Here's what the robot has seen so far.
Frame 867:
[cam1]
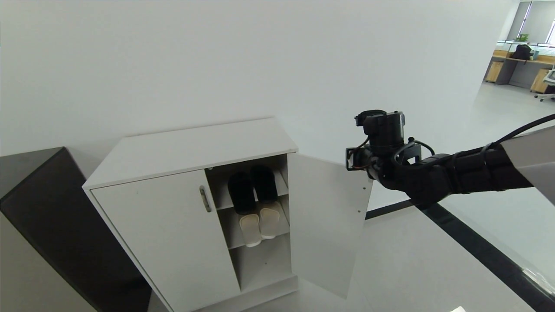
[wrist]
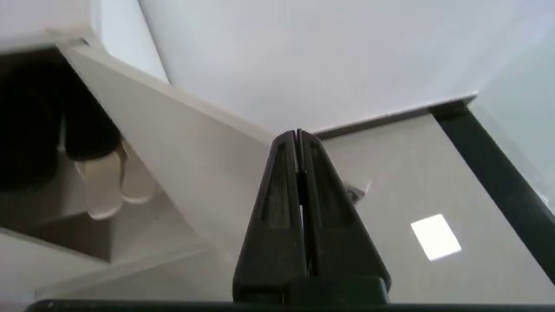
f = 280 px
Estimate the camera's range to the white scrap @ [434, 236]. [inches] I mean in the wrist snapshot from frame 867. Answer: 41.4 inches
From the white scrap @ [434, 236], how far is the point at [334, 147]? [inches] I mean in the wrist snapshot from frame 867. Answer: 19.8 inches
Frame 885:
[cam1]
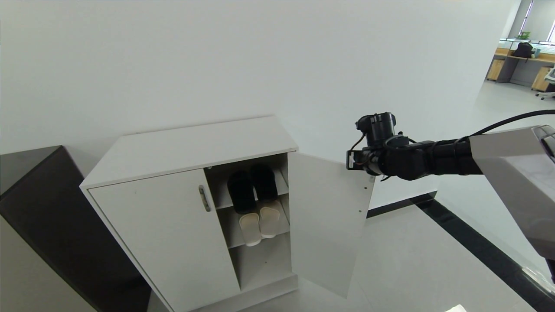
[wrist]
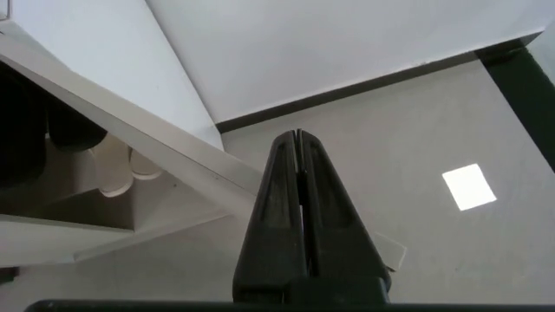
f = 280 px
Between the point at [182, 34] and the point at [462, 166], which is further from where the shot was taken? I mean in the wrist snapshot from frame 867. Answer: the point at [462, 166]
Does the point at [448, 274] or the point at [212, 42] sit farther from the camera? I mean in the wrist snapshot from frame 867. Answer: the point at [448, 274]
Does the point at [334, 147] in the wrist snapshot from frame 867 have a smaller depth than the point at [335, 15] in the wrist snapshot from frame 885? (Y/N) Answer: N
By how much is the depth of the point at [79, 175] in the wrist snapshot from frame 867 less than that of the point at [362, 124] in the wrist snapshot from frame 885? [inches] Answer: 15.9 inches
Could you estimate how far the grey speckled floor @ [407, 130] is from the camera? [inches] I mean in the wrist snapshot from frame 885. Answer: 41.1 inches
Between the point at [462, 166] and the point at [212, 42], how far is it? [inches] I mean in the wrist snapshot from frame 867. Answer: 43.1 inches
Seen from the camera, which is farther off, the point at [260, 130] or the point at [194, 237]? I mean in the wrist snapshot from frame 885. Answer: the point at [260, 130]
